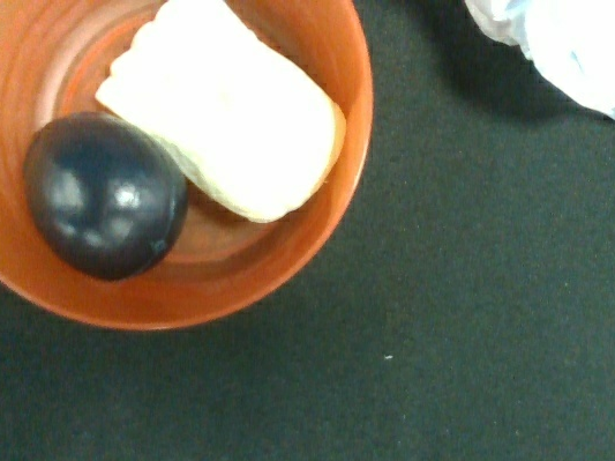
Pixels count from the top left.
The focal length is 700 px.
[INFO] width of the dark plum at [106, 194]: 5 centimeters.
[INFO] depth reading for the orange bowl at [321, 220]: 19 centimeters.
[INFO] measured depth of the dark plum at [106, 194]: 19 centimeters.
